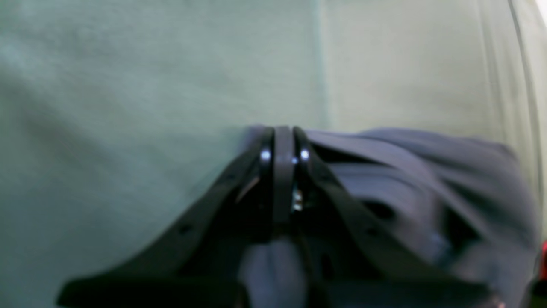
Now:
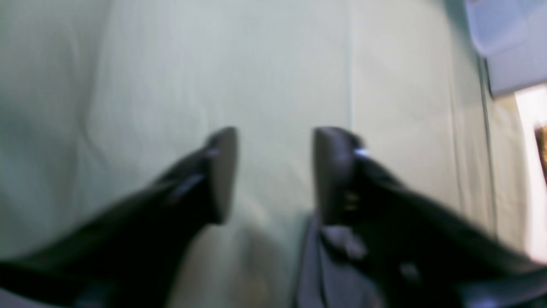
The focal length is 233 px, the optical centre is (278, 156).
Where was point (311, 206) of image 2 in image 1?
[258, 116]
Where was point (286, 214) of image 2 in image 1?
[207, 128]
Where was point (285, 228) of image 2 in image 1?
[207, 152]
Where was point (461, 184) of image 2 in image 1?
[511, 92]
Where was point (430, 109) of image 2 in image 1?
out of view
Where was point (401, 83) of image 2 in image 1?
out of view
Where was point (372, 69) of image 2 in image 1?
out of view
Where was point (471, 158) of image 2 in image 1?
[525, 57]
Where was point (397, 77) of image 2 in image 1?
out of view
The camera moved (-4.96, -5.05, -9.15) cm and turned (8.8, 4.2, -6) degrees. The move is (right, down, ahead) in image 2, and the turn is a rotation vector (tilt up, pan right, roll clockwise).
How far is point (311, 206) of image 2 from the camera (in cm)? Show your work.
Same point in image 1: (258, 116)
Lens distortion: small
Without the rotation = (258, 116) rotated by (-8.8, -4.2, 6) degrees = (244, 149)
Shift in x = 244 - 311 = -67 px
Pixels from centre = 244 - 278 = -34 px
Depth = (focal length * move right - pixels from centre * move ahead) / shift = (233 * (-4.96) - (-34) * (-9.15)) / (-67) = (-1155.68 - 311.1) / (-67) = -1466.78 / (-67) = 21.9 cm
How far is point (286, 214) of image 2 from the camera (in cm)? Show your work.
Same point in image 1: (207, 128)
Lens distortion: small
Without the rotation = (207, 128) rotated by (-8.8, -4.2, 6) degrees = (190, 155)
Shift in x = 190 - 286 = -96 px
Pixels from centre = 190 - 278 = -88 px
Depth = (focal length * move right - pixels from centre * move ahead) / shift = (233 * (-4.96) - (-88) * (-9.15)) / (-96) = (-1155.68 - 805.2) / (-96) = -1960.88 / (-96) = 20.4 cm
